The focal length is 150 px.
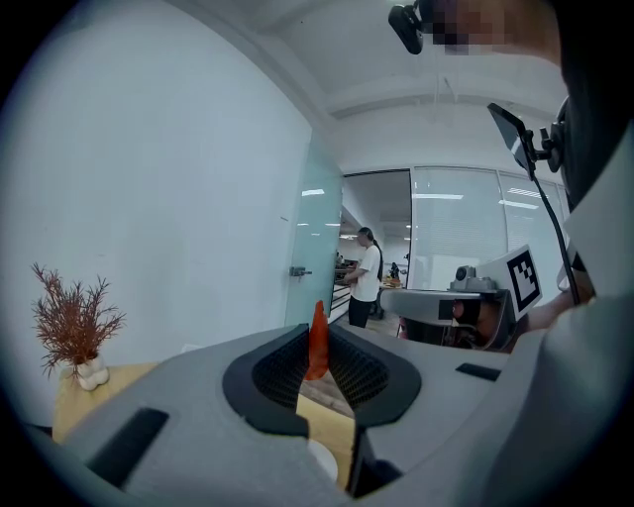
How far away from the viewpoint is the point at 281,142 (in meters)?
1.031

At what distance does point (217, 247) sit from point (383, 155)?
2153mm

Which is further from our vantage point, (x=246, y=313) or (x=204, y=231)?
(x=246, y=313)

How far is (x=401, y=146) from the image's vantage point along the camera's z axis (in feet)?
5.243

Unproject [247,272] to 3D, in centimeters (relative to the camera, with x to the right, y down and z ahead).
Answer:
(-45.2, 14.0, 90.8)

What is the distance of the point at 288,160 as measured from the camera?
1.124 meters

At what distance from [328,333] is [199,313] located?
876mm

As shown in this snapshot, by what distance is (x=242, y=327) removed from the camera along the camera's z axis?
2.870 feet

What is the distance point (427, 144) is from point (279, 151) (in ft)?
6.163

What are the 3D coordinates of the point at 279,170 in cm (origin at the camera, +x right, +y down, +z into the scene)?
(-28.8, -62.3, 105.7)

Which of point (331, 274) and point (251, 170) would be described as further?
point (331, 274)

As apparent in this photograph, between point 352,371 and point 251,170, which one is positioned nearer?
point 352,371

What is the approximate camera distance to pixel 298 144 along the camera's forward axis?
1199 mm

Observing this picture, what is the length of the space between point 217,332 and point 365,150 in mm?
2565

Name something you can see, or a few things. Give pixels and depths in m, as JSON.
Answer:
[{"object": "orange shrimp", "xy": [317, 342], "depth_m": 0.098}]

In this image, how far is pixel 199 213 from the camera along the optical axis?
0.625 meters

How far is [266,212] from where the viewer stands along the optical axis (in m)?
1.009

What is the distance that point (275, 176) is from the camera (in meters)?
1.034
